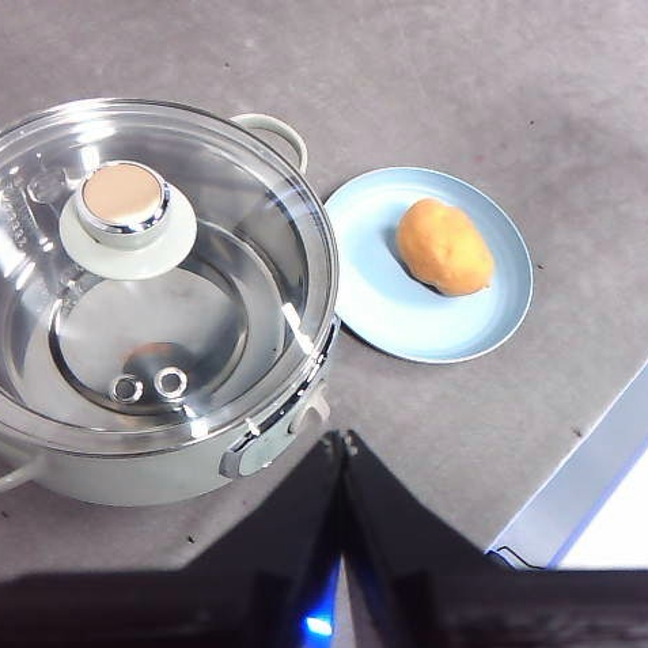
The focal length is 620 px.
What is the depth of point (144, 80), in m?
0.603
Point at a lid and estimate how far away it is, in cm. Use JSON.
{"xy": [120, 268], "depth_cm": 32.5}
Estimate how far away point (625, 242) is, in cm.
61.8
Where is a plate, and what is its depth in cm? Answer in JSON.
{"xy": [404, 318], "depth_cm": 53.2}
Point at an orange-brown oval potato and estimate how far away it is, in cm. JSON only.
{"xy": [446, 254], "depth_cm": 51.6}
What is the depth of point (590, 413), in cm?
52.8
